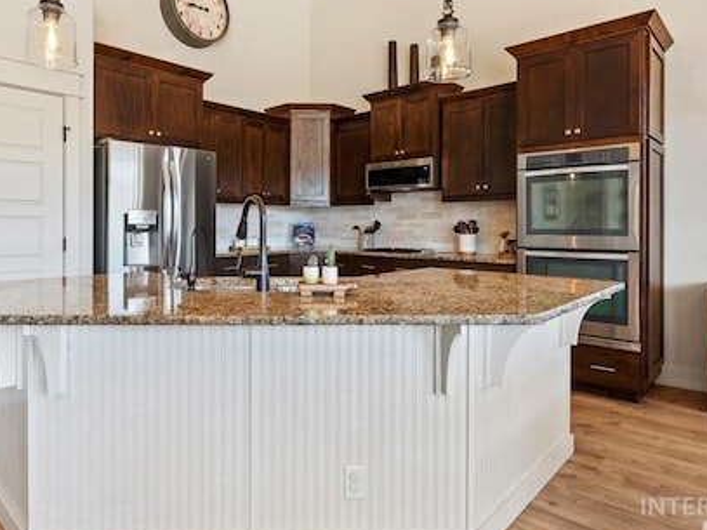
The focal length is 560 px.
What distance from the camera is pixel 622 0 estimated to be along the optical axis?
4.29 meters

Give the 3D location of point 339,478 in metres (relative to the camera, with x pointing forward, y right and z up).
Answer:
(1.93, -0.05, -0.72)

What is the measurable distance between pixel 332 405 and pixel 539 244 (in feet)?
8.75

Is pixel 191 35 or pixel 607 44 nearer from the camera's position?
pixel 607 44

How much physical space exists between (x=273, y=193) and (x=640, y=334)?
3.26m

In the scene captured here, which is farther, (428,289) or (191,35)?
(191,35)

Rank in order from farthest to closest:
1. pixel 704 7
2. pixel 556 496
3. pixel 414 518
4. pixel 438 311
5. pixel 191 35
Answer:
pixel 191 35
pixel 704 7
pixel 556 496
pixel 414 518
pixel 438 311

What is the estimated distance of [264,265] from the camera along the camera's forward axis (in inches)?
86.0

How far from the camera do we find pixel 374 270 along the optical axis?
5.18 meters

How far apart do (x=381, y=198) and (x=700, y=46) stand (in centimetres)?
274

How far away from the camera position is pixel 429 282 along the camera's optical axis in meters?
2.48

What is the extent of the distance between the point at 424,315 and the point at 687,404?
310 cm

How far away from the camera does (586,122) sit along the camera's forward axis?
3851 mm

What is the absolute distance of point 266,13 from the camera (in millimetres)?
5602

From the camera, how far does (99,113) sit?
375cm

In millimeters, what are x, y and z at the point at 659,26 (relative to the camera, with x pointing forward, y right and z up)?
(3781, 1981, 1563)

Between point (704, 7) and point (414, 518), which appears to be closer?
point (414, 518)

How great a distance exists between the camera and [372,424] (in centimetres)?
192

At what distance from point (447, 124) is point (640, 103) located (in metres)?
1.54

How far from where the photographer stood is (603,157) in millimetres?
3783

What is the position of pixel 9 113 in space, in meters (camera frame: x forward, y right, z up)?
(3.27, -2.17, 0.95)

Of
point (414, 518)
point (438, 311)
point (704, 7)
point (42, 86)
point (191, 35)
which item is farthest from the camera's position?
point (191, 35)

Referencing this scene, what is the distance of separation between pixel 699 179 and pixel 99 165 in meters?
4.20
